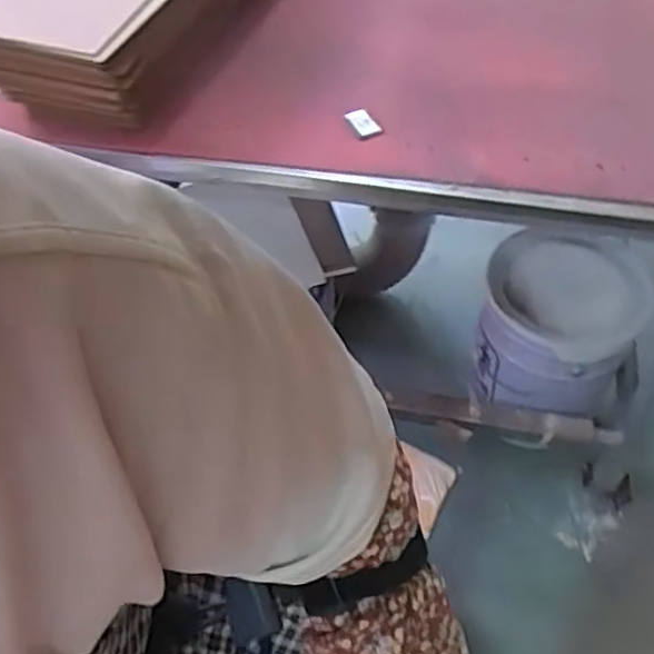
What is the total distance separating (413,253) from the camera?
1623mm

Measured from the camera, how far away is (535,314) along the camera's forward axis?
4.118ft

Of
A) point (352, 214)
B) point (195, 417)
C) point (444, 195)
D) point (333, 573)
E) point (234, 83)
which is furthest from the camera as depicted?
point (352, 214)

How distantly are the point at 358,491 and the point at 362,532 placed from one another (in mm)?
30

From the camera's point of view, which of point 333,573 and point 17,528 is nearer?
point 17,528

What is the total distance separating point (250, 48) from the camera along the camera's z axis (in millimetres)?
1088

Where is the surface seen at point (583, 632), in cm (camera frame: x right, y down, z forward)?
(45.0, 53.6, 126.2)

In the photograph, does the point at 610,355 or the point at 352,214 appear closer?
the point at 610,355

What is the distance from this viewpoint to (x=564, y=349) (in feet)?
3.989

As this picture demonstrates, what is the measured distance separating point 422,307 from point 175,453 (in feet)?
5.551

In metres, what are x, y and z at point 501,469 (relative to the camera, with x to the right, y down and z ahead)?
(0.337, 0.276, 1.389)

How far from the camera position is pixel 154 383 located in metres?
0.224

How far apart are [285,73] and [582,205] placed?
1.672ft

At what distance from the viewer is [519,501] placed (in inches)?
53.80

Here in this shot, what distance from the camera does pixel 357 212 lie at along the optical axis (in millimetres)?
1696

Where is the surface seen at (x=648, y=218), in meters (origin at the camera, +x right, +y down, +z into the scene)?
(0.393, -0.133, 0.869)

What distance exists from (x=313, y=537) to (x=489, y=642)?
105.8cm

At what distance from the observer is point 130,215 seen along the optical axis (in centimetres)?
19.6

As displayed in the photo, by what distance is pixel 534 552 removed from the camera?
1333 mm

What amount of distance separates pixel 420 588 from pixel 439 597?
2.0 cm

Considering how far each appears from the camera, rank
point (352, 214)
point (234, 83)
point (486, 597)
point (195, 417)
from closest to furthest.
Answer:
point (195, 417) < point (234, 83) < point (486, 597) < point (352, 214)

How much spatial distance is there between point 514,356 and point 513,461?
0.757 feet
